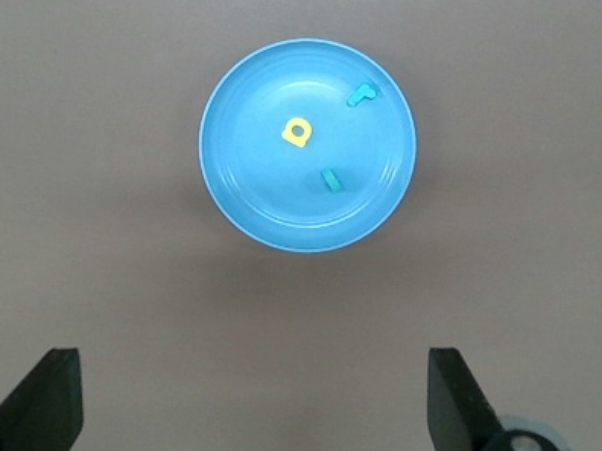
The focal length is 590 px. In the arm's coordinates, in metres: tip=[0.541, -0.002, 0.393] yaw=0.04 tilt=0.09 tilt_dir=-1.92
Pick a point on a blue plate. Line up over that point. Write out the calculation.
Blue plate: at (307, 123)
Going straight down, the gripper lands at: (296, 133)
Error right in the picture ≈ 0.010 m
Error up in the picture ≈ 0.009 m
Picture right, in the arm's axes = (cos(yaw), sin(yaw)) = (cos(0.04), sin(0.04)) = (0.999, 0.040)
Picture up, in the arm's axes = (-sin(yaw), cos(yaw)) = (-0.040, 0.999)
Move = error right × picture right + error up × picture up = 0.010 × (0.999, 0.040) + 0.009 × (-0.040, 0.999) = (0.010, 0.009) m
Target = tip + move = (0.541, -0.002) + (0.010, 0.009) = (0.551, 0.007) m
Distance to move = √(0.010² + 0.009²) = 0.013 m
Lined up before moving (within 0.02 m)? 0.013 < 0.02, so yes
